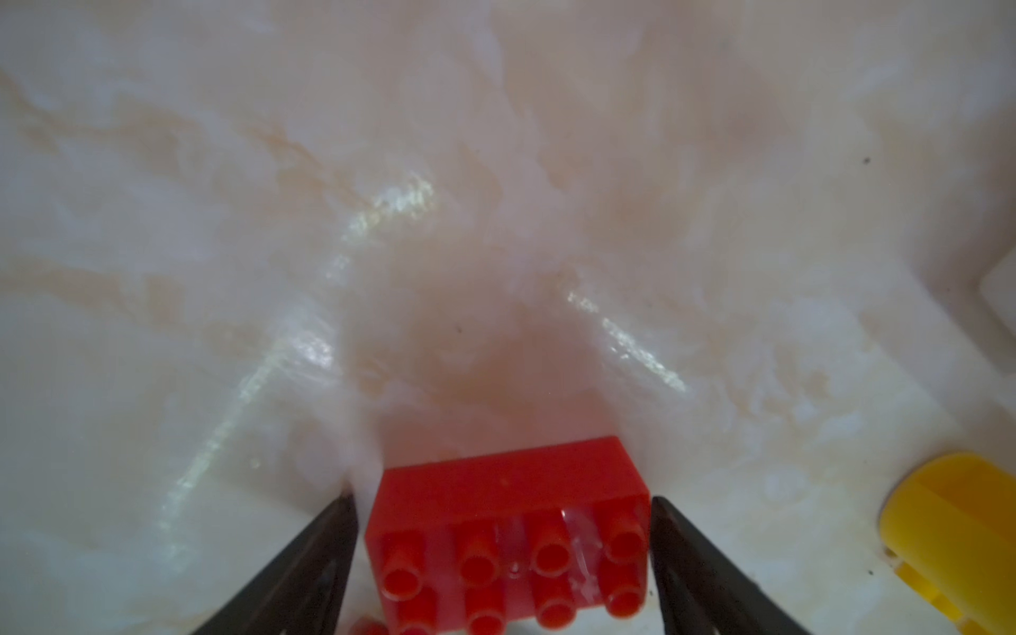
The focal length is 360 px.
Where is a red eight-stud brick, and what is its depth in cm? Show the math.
Pixel: (511, 549)
Endpoints: (371, 564), (650, 522)
Size in pixels = sqrt((650 - 371)^2 + (564 - 522)^2) = 282 px
Physical size ≈ 6.3 cm
Distance = focal length * physical size / size in pixels = 360 * 6.3 / 282 = 8.0 cm
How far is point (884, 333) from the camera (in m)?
0.094
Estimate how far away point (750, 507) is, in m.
0.108
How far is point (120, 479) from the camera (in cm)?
8.9
